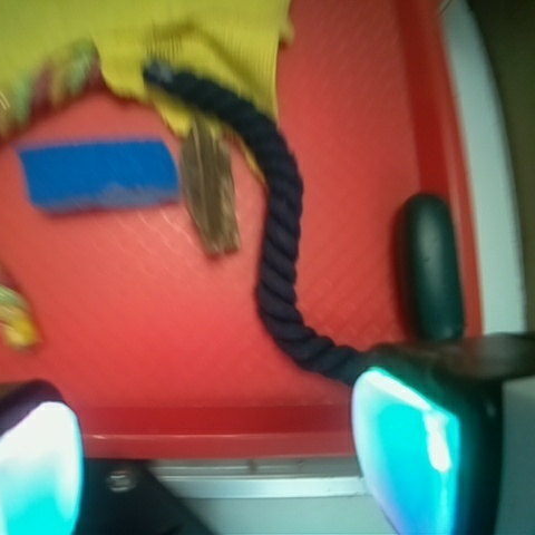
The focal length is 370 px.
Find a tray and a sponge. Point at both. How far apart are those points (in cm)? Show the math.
Tray: pixel (155, 369), depth: about 17.0 cm
Sponge: pixel (98, 175), depth: about 16.2 cm
Difference in the image plane: about 9.1 cm
Depth difference = 17.0 - 16.2 = 0.8 cm
Distance = sqrt(difference in the image plane^2 + depth difference^2) = sqrt(9.1^2 + 0.8^2) = 9.1 cm
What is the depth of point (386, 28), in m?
0.194
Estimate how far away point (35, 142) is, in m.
0.179
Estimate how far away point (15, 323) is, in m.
0.161
